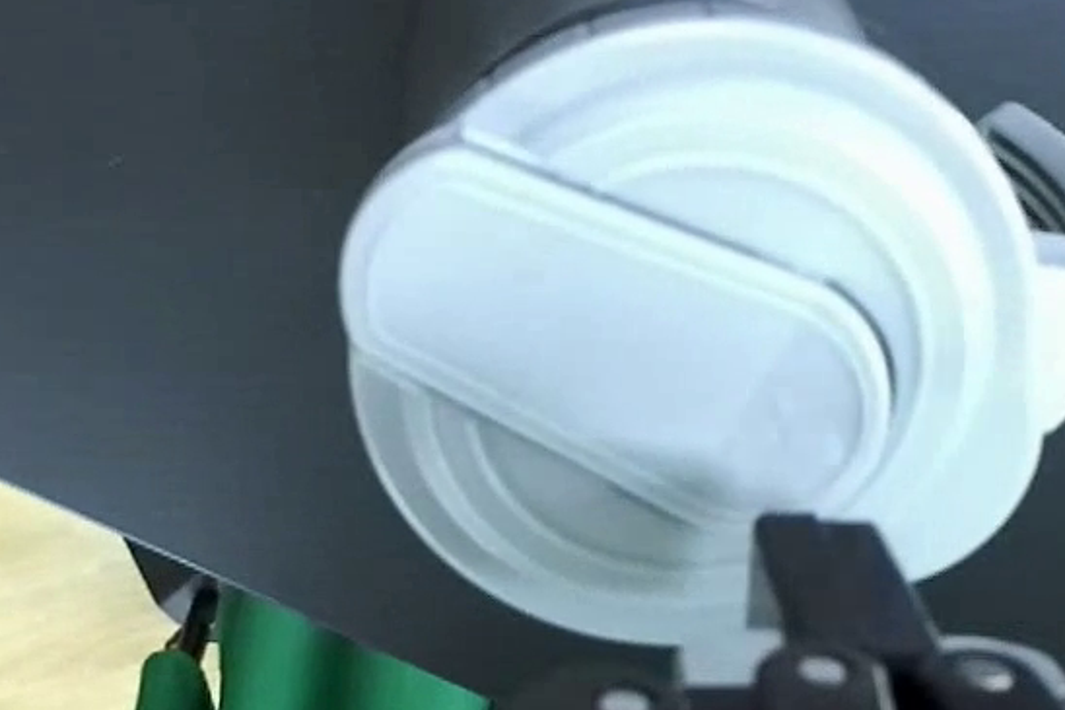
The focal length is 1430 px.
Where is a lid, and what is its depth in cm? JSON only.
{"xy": [692, 248], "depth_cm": 17.0}
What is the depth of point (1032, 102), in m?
0.407
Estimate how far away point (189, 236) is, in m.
0.419
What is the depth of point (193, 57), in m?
0.394
